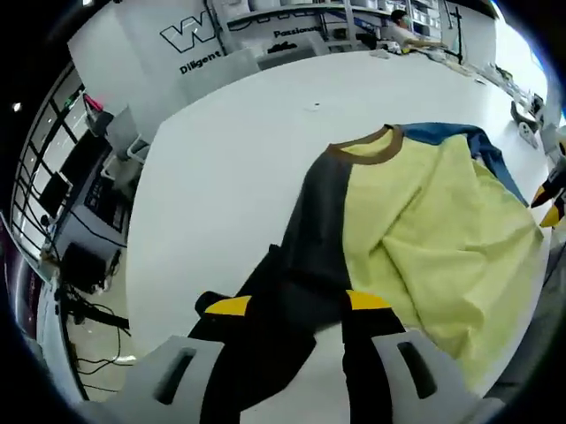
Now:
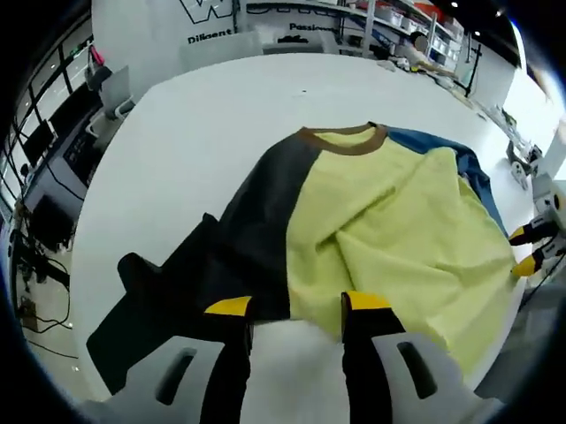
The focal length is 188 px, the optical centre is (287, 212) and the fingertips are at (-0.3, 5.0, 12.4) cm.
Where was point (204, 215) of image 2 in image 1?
[270, 247]
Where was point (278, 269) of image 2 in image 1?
[346, 281]
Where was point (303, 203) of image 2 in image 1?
[349, 218]
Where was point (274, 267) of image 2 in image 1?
[343, 280]
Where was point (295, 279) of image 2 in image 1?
[357, 283]
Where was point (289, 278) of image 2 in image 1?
[353, 284]
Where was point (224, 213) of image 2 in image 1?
[284, 241]
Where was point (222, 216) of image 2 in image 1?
[283, 244]
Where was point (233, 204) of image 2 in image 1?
[293, 232]
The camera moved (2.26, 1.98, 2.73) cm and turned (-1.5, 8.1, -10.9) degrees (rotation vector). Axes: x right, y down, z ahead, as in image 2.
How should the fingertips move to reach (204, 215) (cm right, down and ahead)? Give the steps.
Match in image 1: (270, 247)
Lens distortion: too large to triangulate
Depth by eye: about 15.4 cm
Right of the camera: about -7.2 cm
Down from the camera: about 0.3 cm
From the fingertips = (right, down, depth) - fingertips = (-7.2, 0.3, 15.4) - (-0.3, 5.0, 12.4) = (-6.9, -4.7, 3.0) cm
Is that point where the fingertips would close? no
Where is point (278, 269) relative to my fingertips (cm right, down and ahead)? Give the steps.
Match in image 1: (346, 281)
Lens distortion: too large to triangulate
Depth by eye: about 13.3 cm
Right of the camera: about -0.7 cm
Down from the camera: about 4.2 cm
From the fingertips = (right, down, depth) - fingertips = (-0.7, 4.2, 13.3) - (-0.3, 5.0, 12.4) = (-0.4, -0.8, 0.9) cm
Is that point where the fingertips would close? maybe
